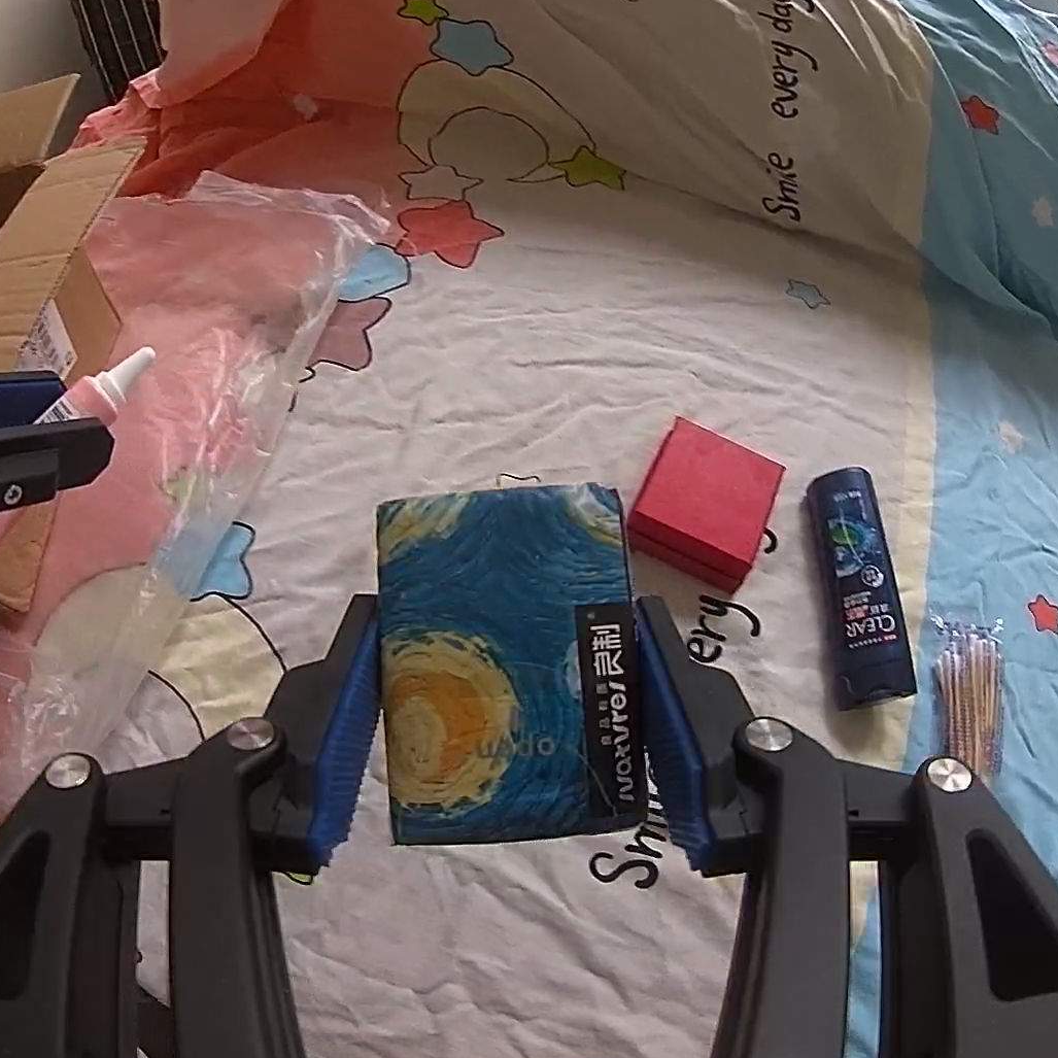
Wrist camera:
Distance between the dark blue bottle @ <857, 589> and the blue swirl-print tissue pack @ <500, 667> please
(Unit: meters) 0.27 m
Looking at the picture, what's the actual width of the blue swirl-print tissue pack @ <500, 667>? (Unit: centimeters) 4 cm wide.
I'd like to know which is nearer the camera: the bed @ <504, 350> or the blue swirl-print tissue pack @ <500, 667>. The closer one is the blue swirl-print tissue pack.
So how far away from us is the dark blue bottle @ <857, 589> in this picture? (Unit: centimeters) That's 29 cm.
